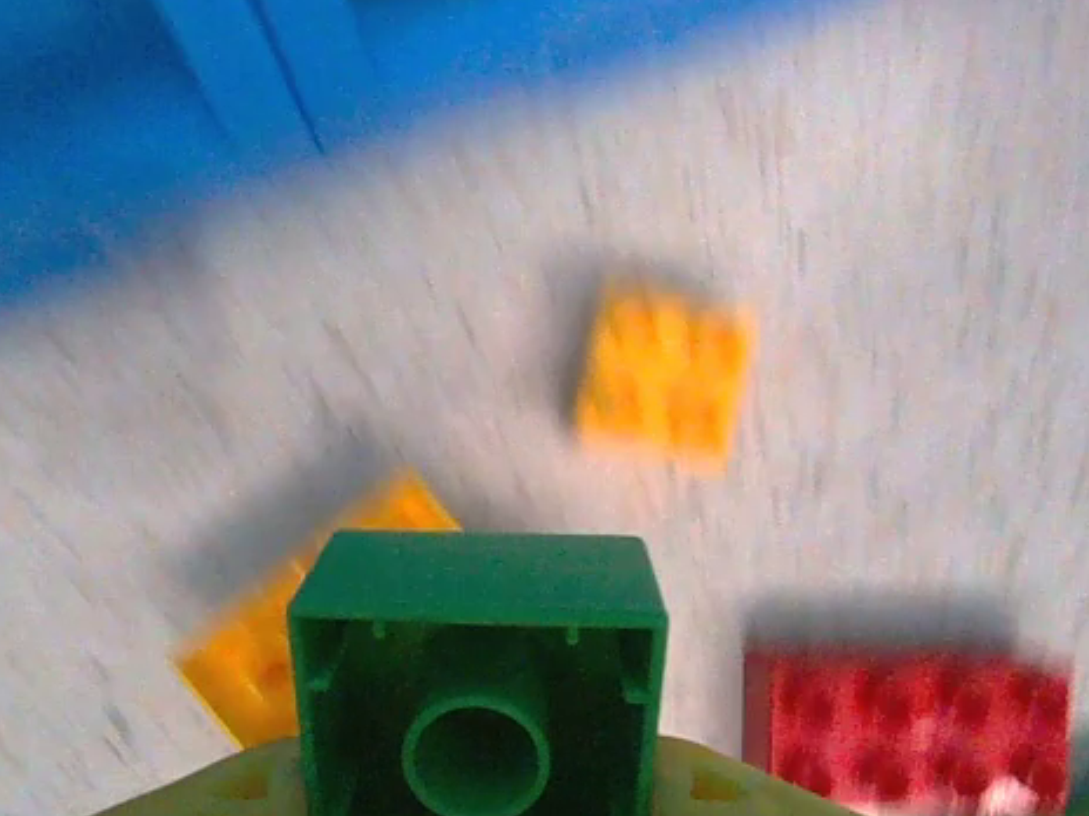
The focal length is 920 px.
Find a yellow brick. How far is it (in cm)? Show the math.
Location: (665, 366)
Edge pixels: (586, 355), (739, 391)
Span in pixels = √((739 - 586)² + (391 - 355)²) = 157 px
Physical span ≈ 3.2 cm
Depth = focal length × physical span / span in pixels = 920 × 3.2 / 157 = 18.8 cm
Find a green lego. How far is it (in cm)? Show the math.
Location: (477, 671)
Edge pixels: (306, 778), (651, 778)
Span in pixels = 651 - 306 = 345 px
Physical span ≈ 2.8 cm
Depth = focal length × physical span / span in pixels = 920 × 2.8 / 345 = 7.5 cm
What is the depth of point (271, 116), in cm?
14.4
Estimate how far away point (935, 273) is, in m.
0.20
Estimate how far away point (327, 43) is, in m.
0.14
